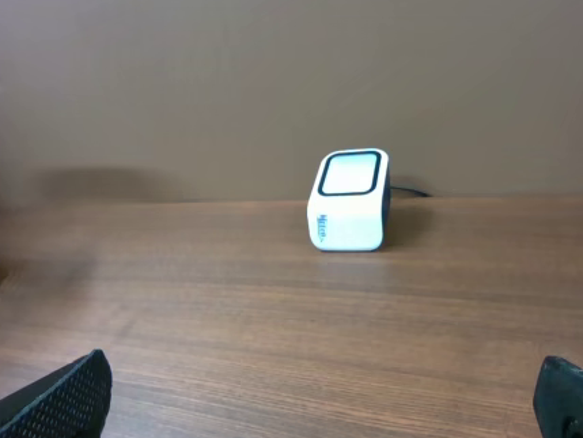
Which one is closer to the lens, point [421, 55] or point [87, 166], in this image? point [421, 55]
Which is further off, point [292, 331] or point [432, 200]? point [432, 200]
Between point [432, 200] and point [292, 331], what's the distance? 30.4 centimetres
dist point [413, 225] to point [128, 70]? 50.8 centimetres
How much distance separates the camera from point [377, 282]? 45.5 centimetres
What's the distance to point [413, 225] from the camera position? 55.1 centimetres
